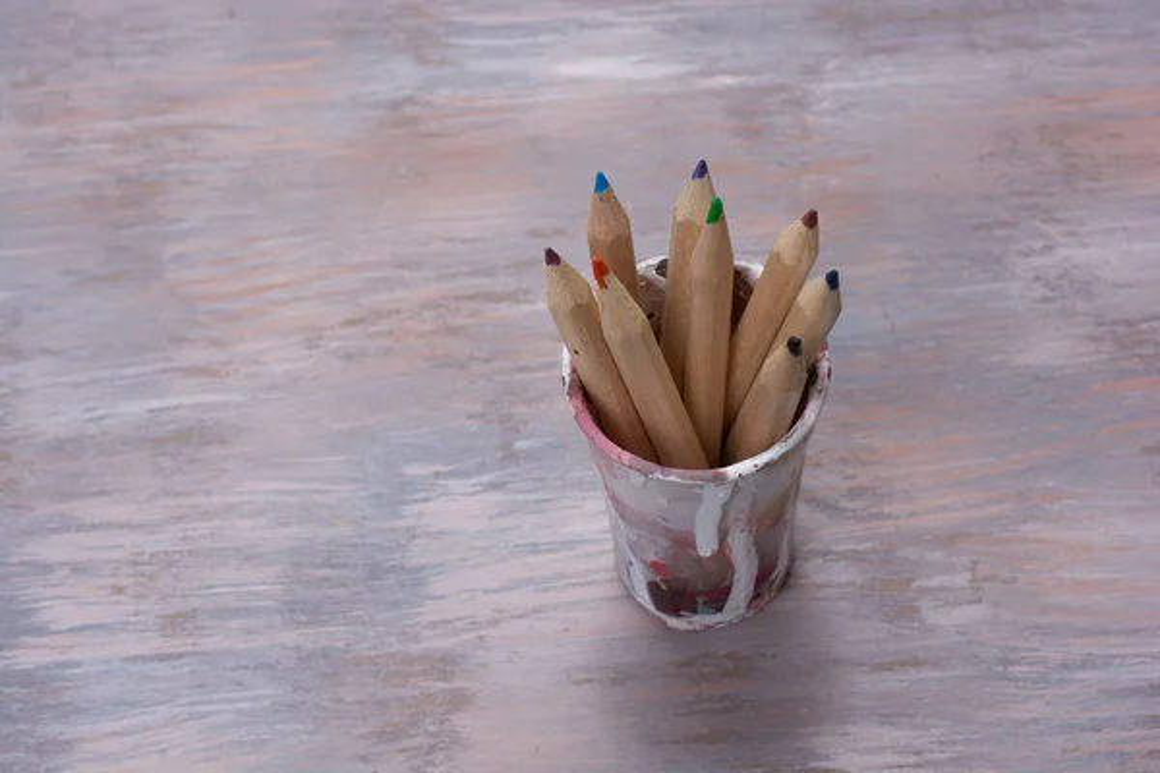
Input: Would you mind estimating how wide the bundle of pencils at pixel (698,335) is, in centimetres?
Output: I'd say 7.2 centimetres.
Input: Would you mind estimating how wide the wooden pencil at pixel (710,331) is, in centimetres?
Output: I'd say 0.9 centimetres.
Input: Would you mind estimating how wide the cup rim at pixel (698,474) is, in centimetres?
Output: I'd say 5.8 centimetres.
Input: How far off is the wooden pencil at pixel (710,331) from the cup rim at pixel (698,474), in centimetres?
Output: ~3.4 centimetres
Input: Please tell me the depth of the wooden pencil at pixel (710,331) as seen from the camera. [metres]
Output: The depth is 0.425 metres.
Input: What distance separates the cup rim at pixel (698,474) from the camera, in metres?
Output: It's about 0.426 metres away.
